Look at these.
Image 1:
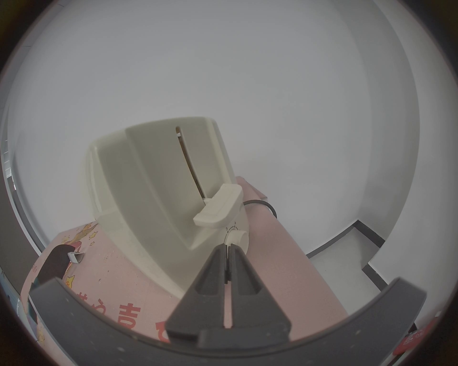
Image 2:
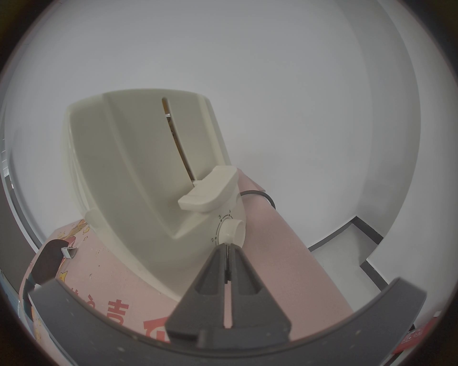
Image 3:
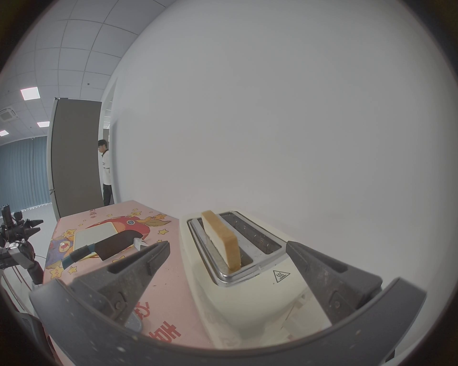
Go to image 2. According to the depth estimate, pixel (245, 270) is 6.3 cm from the camera.
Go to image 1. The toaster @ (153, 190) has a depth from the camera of 6.3 cm.
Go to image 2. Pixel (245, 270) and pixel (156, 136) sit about 9.4 cm from each other.
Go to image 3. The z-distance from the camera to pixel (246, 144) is 31.3 cm.
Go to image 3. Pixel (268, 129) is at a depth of 28.3 cm.
